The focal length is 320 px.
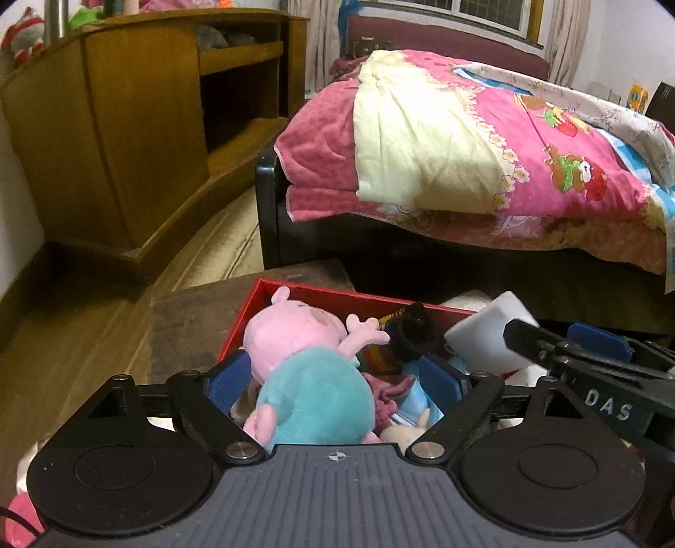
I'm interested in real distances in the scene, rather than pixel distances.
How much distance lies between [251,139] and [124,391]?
1.176 metres

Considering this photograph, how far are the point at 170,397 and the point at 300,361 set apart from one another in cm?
10.8

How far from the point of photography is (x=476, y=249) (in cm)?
39.5

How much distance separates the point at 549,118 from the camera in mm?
328

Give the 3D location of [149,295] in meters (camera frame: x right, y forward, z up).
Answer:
(-0.462, 0.678, -0.026)

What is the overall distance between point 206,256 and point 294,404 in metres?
0.723

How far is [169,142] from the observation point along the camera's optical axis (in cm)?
60.4

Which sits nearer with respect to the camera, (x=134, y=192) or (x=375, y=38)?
(x=134, y=192)

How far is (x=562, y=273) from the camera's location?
0.402 meters

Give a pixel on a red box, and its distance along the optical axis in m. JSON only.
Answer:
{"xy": [321, 292], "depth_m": 0.292}

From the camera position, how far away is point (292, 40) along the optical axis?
1029 mm

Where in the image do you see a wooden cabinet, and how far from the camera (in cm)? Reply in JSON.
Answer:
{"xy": [127, 139], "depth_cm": 47.4}

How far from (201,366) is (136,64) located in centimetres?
57.8

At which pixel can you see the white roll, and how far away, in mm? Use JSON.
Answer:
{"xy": [485, 329], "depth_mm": 231}

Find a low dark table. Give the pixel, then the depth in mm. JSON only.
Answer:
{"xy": [190, 321], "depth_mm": 345}

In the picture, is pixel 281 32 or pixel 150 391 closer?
pixel 150 391

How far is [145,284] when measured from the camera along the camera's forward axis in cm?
68.2

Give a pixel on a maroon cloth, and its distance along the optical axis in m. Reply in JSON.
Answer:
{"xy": [390, 394], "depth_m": 0.242}

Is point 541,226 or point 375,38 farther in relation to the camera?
point 375,38

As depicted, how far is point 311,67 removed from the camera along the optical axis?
202.2cm

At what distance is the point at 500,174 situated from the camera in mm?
310

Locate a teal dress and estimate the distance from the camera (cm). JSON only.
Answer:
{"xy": [312, 380], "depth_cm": 17.2}

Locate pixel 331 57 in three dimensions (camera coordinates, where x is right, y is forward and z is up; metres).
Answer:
(-0.045, 2.003, 1.772)
